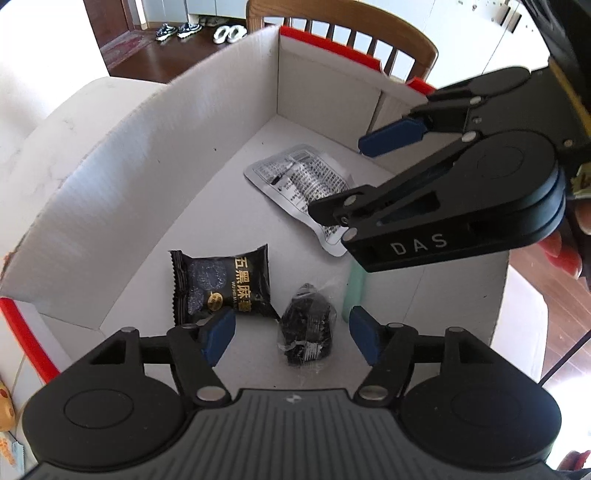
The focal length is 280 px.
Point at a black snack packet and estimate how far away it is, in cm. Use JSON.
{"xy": [210, 284], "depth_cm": 17.3}
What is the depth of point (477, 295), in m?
0.121
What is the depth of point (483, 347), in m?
0.071
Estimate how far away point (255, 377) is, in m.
0.173
